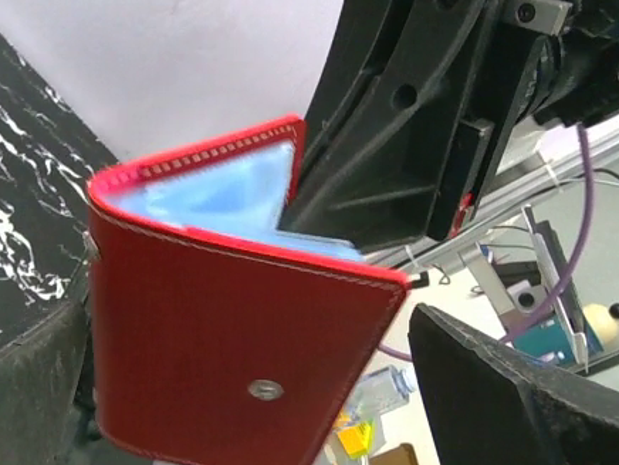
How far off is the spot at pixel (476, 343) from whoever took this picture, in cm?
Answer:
11.3 centimetres
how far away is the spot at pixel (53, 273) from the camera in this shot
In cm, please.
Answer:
49.7 centimetres
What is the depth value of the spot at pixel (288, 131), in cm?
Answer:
17.2 centimetres
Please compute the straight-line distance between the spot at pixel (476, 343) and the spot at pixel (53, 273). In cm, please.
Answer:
47.1 centimetres
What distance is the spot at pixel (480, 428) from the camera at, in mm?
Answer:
107 millimetres
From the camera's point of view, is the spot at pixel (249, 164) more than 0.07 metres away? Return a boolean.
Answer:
True
